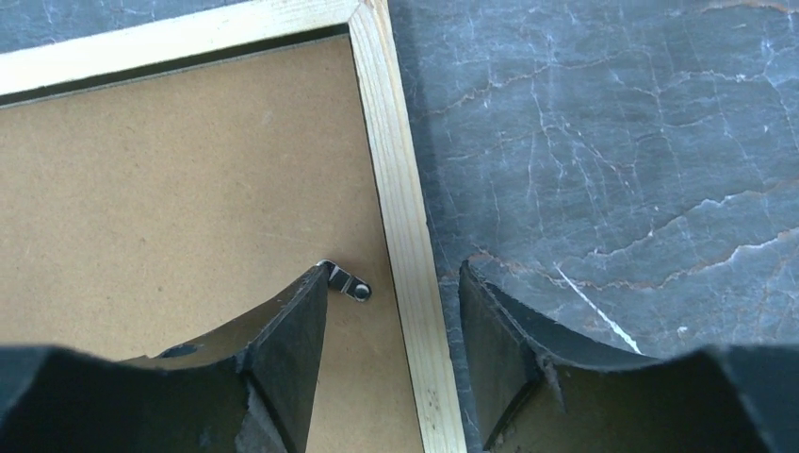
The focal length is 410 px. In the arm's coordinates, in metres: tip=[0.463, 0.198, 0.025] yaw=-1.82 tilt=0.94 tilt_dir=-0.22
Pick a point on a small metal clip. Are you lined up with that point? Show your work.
Small metal clip: at (342, 280)
Spot straight below the gripper: (393, 273)
Gap right in the picture ≈ -0.019 m
Gap up in the picture ≈ -0.003 m
Picture right, in the arm's axes = (cos(yaw), sin(yaw)) = (cos(-1.82), sin(-1.82)) = (-0.247, -0.969)
Picture up, in the arm's axes = (-sin(yaw), cos(yaw)) = (0.969, -0.247)
Move = gap right · picture right + gap up · picture up = -0.019 · (-0.247, -0.969) + (-0.003) · (0.969, -0.247) = (0.002, 0.019) m
Target = tip + move = (0.463, 0.198) + (0.002, 0.019) = (0.465, 0.217) m
Distance to move = √(0.002² + 0.019²) = 0.019 m
Lined up (within 0.02 m)? 0.019 < 0.02, so yes
